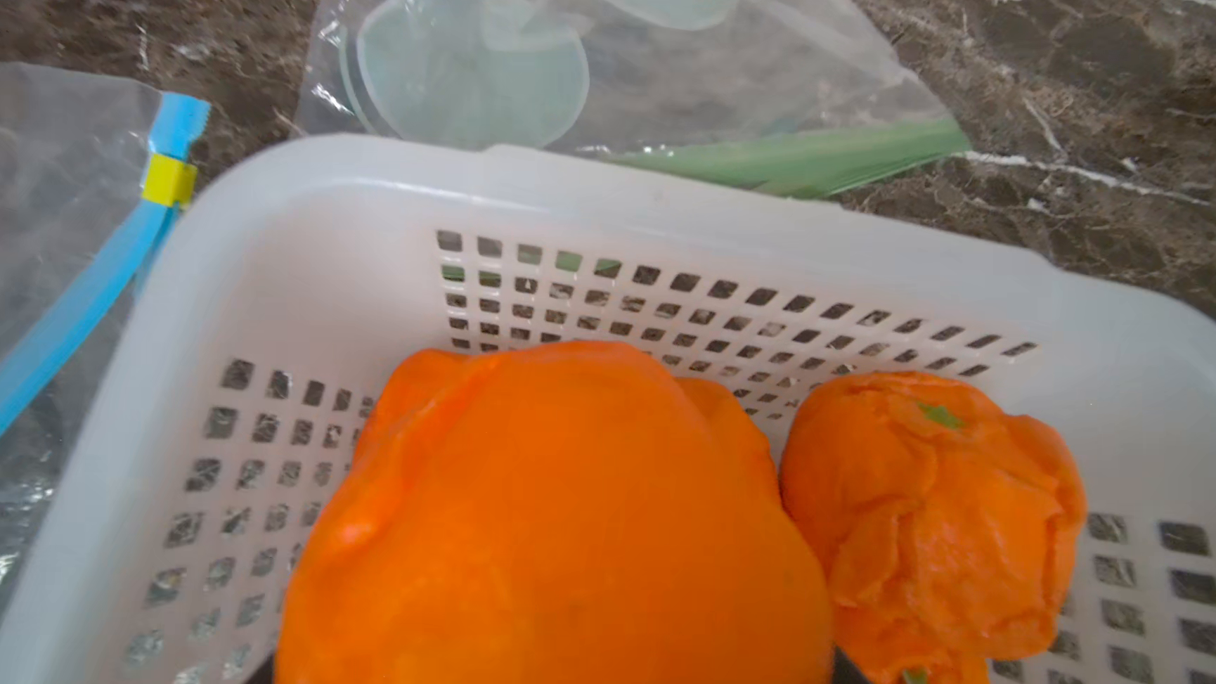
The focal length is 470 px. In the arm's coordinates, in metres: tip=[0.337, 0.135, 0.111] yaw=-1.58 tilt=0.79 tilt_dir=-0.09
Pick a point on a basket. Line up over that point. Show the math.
Basket: pixel (320, 200)
Going straight down, the gripper lands at: (537, 530)
Gap right in the picture ≈ -0.058 m
Gap up in the picture ≈ 0.076 m
Picture right, in the arm's axes = (cos(yaw), sin(yaw)) = (cos(-1.58), sin(-1.58)) = (-0.009, -1.000)
Picture up, in the arm's axes = (-sin(yaw), cos(yaw)) = (1.000, -0.009)
Move = gap right * picture right + gap up * picture up = -0.058 * (-0.009, -1.000) + 0.076 * (1.000, -0.009) = (0.077, 0.057) m
Target = tip + move = (0.337, 0.135) + (0.077, 0.057) = (0.414, 0.192) m
Distance to move = sqrt(0.077^2 + 0.057^2) = 0.096 m
Lined up before moving (within 0.02 m)? 0.096 >= 0.02, so no
